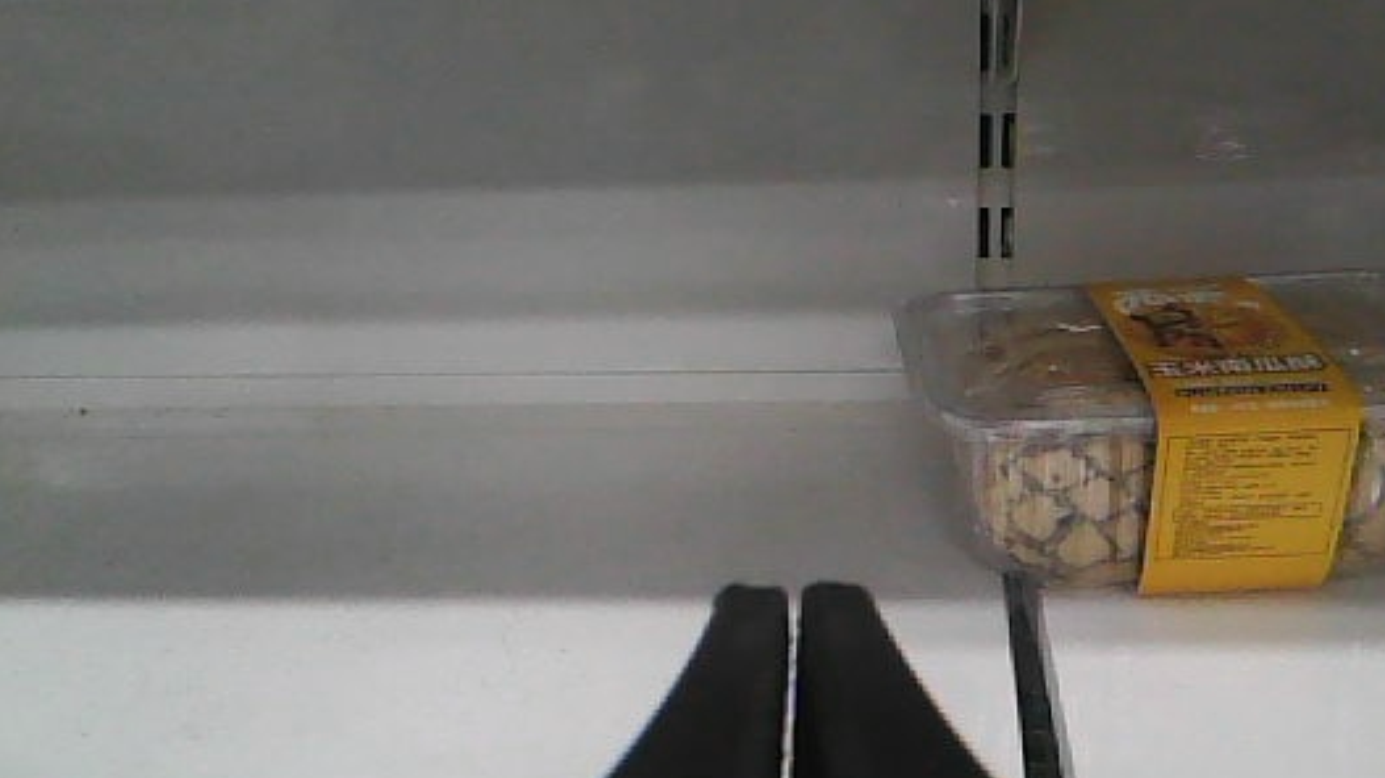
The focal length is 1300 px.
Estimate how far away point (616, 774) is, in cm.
8.4
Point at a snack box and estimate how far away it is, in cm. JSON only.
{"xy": [1026, 382], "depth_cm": 51.8}
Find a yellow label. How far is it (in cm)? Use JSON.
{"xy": [1260, 411], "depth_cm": 47.6}
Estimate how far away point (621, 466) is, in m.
0.665
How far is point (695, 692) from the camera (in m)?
0.094
